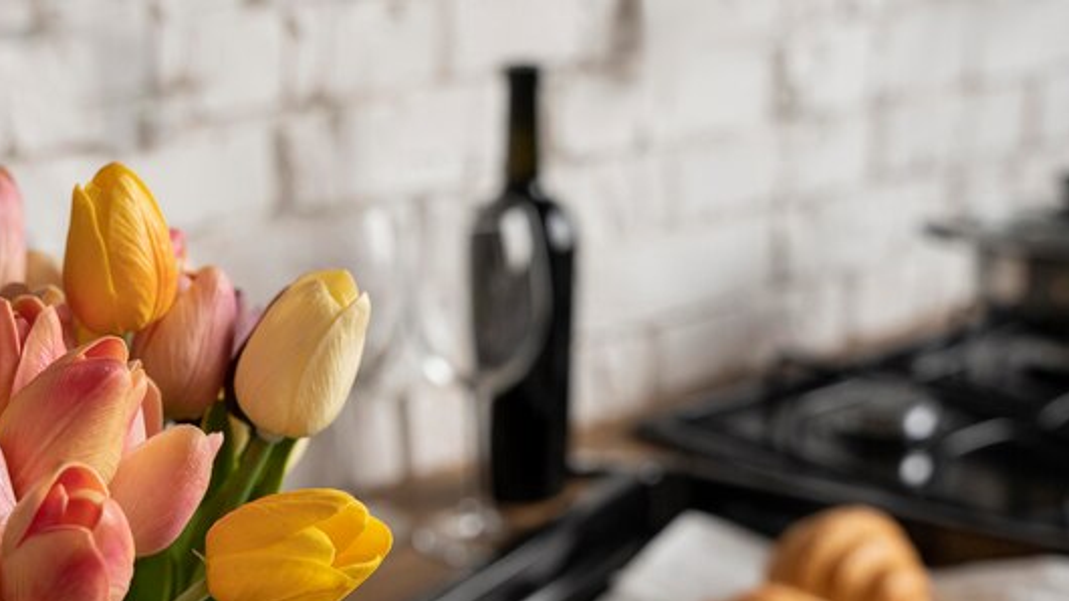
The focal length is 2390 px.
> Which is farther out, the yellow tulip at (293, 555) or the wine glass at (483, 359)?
The wine glass.
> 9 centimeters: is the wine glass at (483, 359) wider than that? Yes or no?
No.
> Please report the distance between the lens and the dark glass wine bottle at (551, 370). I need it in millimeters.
1500 millimeters.
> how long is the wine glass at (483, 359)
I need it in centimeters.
22 centimeters.
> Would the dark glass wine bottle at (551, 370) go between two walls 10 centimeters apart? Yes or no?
Yes.
